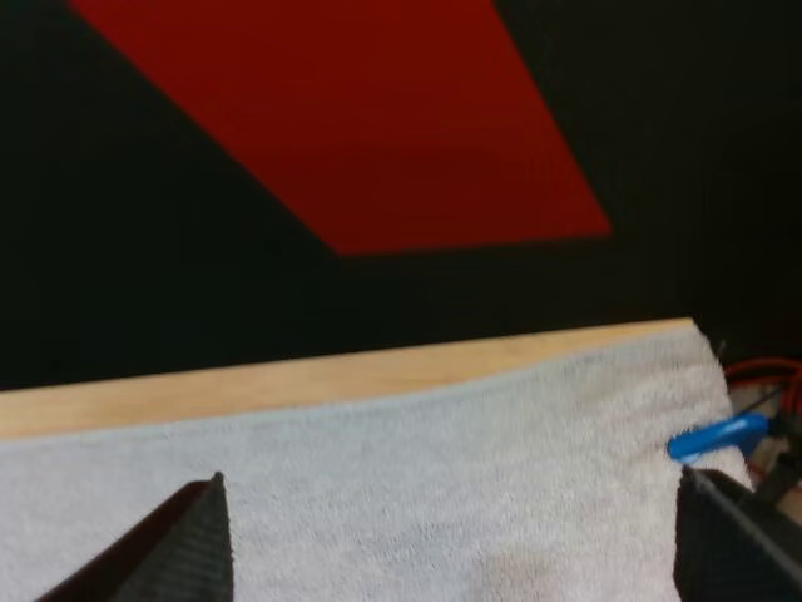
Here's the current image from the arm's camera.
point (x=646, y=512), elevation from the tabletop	0.0 inches
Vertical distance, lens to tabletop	16.1 inches
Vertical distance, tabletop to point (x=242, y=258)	2.1 inches
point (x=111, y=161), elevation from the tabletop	5.5 inches
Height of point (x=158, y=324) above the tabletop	0.0 inches
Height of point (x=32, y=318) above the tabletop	0.8 inches
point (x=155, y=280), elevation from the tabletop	1.7 inches
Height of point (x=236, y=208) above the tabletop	3.8 inches
